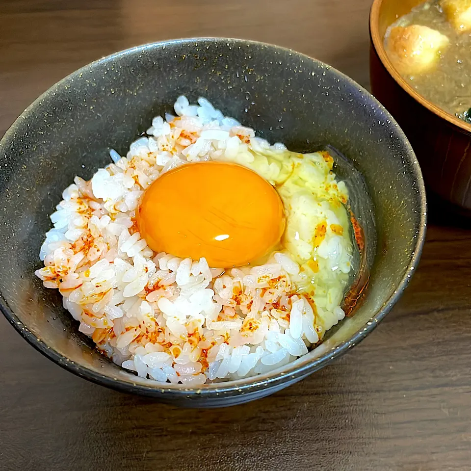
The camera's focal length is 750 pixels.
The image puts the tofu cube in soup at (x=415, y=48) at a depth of 9.7 in.
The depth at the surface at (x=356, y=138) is 8.6 in.
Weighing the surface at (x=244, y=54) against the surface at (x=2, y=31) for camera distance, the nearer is the surface at (x=244, y=54).
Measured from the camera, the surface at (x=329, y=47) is 11.7 in away.
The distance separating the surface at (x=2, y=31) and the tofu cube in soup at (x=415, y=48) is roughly 6.8 in.
